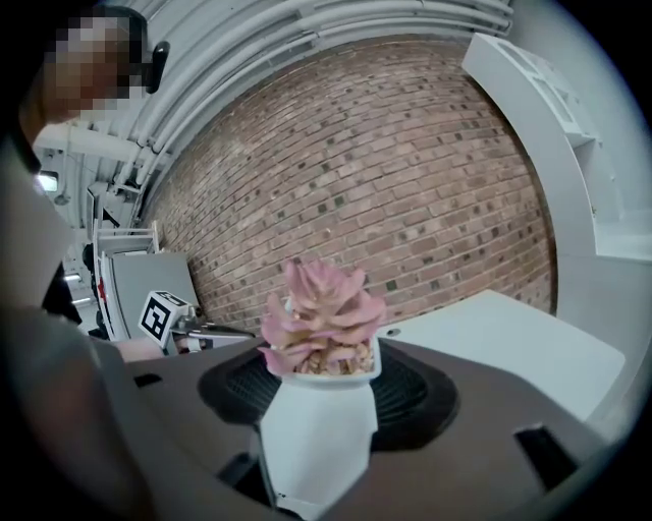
Who's farther from the camera here, point (x=441, y=276) or point (x=261, y=227)?
[A] point (x=261, y=227) [B] point (x=441, y=276)

[A]

Who's farther from the camera here, point (x=300, y=145) or point (x=414, y=173)?
[A] point (x=414, y=173) [B] point (x=300, y=145)

[B]

Who's farther from the camera here, point (x=258, y=231) or point (x=384, y=213)?
[A] point (x=258, y=231) [B] point (x=384, y=213)

[A]

So how far away from us is point (x=395, y=296) in this picture?
[A] 28.8cm [B] 129.4cm [C] 61.0cm

[C]

I want to know how far point (x=261, y=227) is from point (x=258, y=231).
[A] 5.7cm [B] 2.8cm

[B]

how far away is point (x=300, y=145) from point (x=395, y=296)
[A] 84.4cm [B] 49.3cm

[A]

Could you work out the distance between point (x=384, y=213) and point (x=441, y=276)?
[A] 35.7cm [B] 23.5cm [C] 15.5cm [D] 54.2cm

[A]

